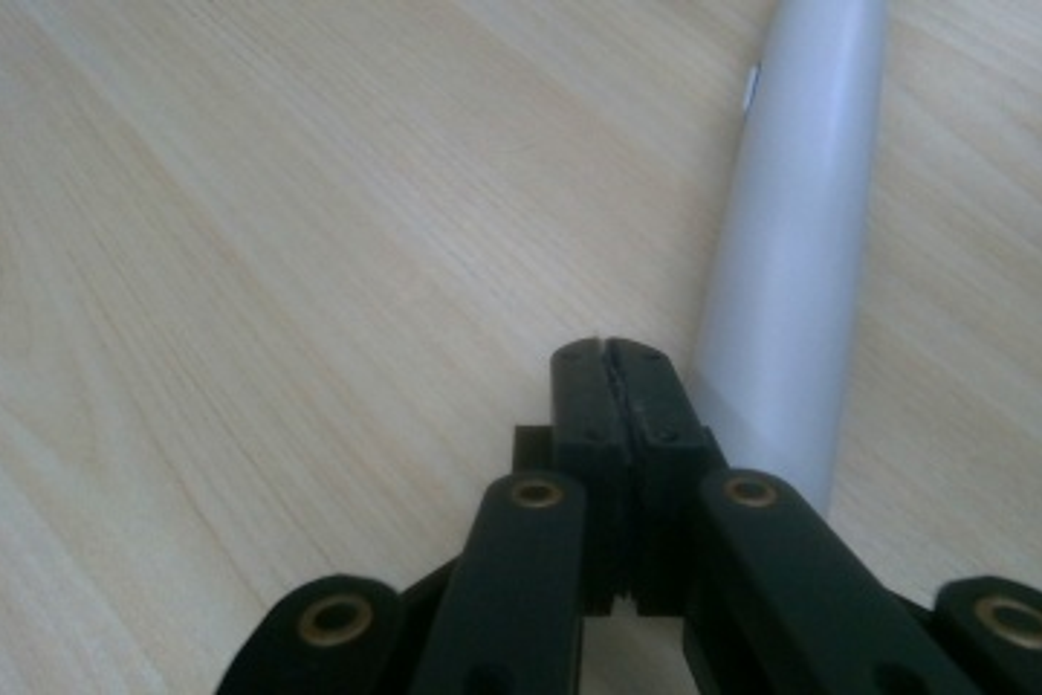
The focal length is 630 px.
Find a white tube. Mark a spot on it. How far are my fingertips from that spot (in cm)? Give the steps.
Where the fingertips would meet: at (595, 395), depth: about 11.2 cm
White tube: at (765, 386), depth: about 9.1 cm
Forward = object depth - fingertip depth = 9.1 - 11.2 = -2.1 cm
Right of the fingertips: about 2.3 cm
Down from the fingertips: about -0.3 cm
Distance = sqrt(forward^2 + right^2 + down^2) = sqrt((-2.1)^2 + 2.3^2 + (-0.3)^2) = 3.1 cm
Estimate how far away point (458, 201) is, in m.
0.139
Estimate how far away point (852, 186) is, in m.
0.121
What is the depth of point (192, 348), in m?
0.130
